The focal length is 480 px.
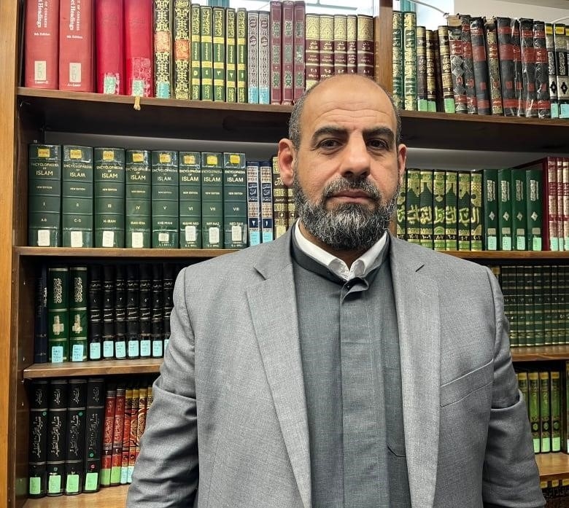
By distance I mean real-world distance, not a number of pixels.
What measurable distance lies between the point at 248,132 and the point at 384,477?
117 cm

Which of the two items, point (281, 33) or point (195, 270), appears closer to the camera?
point (195, 270)

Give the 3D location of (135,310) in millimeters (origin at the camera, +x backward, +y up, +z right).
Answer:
(-1473, -171, -455)

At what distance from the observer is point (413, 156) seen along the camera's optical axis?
6.36 ft

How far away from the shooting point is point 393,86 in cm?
152

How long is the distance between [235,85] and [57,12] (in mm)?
527

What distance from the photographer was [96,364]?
1.40 metres

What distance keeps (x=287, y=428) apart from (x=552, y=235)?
48.9 inches

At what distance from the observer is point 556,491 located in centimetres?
169

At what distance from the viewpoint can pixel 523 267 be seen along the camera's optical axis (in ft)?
5.61

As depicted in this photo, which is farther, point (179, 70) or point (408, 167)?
point (408, 167)

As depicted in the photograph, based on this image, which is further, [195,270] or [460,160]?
[460,160]

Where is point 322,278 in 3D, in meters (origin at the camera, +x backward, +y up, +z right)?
(-1.07, -0.05, 0.08)

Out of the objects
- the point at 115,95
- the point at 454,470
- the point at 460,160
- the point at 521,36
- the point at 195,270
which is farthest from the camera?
the point at 460,160

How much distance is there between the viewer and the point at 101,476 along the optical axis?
1.45m

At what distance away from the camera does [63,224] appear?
4.54 feet

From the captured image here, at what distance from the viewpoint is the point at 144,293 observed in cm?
149

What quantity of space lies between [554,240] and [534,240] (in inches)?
2.6

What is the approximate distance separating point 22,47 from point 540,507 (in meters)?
1.70

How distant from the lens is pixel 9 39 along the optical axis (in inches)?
50.6

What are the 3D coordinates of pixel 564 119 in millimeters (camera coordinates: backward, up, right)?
(-1614, 449, 937)

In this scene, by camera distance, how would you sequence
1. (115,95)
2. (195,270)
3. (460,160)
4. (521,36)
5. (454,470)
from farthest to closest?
1. (460,160)
2. (521,36)
3. (115,95)
4. (195,270)
5. (454,470)

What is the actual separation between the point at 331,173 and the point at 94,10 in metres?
0.90
